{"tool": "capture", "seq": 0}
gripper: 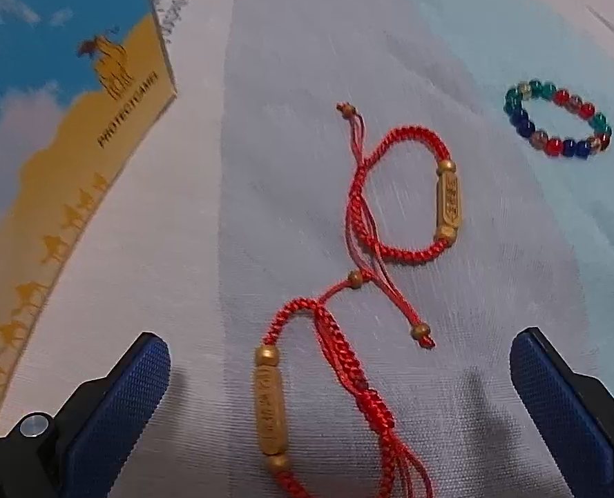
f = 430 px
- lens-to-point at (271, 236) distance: 0.168 meters
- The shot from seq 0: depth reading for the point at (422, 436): 0.127 meters
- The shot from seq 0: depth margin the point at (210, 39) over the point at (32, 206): 0.120 meters
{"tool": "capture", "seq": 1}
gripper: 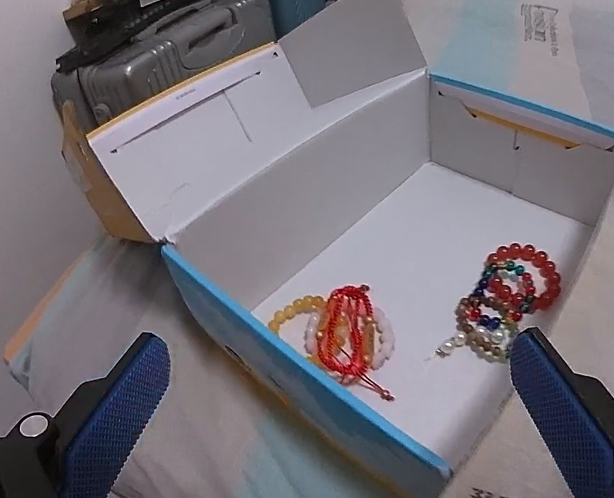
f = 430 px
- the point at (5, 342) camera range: 0.719 meters
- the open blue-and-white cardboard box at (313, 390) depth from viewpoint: 0.209 meters
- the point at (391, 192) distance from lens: 0.461 meters
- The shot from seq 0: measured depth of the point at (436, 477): 0.119 meters
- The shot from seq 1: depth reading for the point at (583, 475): 0.063 meters
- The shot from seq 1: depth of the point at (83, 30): 0.644 meters
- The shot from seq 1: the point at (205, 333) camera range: 0.351 meters
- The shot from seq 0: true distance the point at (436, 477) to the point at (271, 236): 0.109 meters
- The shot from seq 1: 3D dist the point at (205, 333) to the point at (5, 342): 0.679 meters
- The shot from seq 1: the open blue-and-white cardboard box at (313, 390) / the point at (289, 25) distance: 0.905 meters
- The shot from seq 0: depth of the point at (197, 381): 0.139 meters
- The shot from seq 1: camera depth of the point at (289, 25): 0.894 meters
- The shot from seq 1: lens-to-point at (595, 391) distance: 0.072 meters
